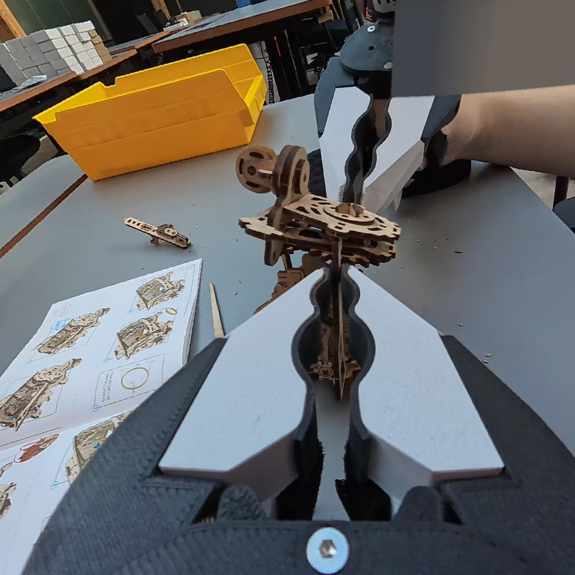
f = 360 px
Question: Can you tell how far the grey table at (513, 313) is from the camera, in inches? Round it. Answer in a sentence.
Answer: From the viewpoint of this photo, the grey table at (513, 313) is 8 in away.

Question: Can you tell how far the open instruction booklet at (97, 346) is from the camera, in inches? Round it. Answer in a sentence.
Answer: From the viewpoint of this photo, the open instruction booklet at (97, 346) is 11 in away.

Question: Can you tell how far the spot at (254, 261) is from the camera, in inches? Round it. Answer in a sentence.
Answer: From the viewpoint of this photo, the spot at (254, 261) is 13 in away.

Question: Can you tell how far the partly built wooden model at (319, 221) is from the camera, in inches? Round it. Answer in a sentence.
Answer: From the viewpoint of this photo, the partly built wooden model at (319, 221) is 6 in away.

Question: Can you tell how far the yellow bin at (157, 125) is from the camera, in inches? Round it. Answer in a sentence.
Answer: From the viewpoint of this photo, the yellow bin at (157, 125) is 22 in away.

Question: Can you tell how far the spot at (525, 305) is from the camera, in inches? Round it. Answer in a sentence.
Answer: From the viewpoint of this photo, the spot at (525, 305) is 8 in away.

